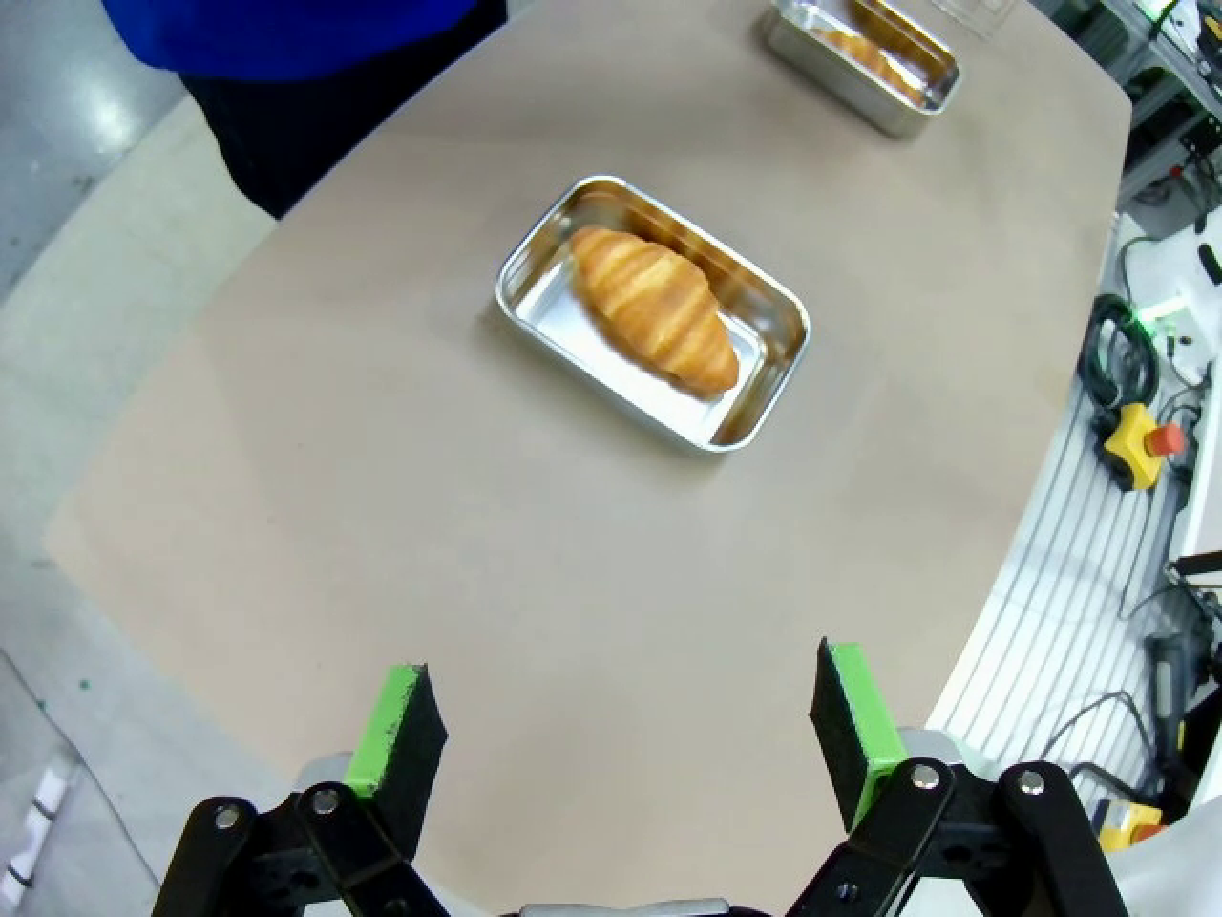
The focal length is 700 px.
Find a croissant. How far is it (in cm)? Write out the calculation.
Position in the image: (652, 297)
Edge pixels: (582, 230), (734, 382)
Span in the image = √((734 − 582)² + (382 − 230)²) = 215 px
True span ≈ 14.6 cm
Distance = focal length × true span / span in the image = 700 × 14.6 / 215 = 47.5 cm
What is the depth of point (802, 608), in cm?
45.7
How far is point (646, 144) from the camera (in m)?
0.51
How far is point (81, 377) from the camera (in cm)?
124.1
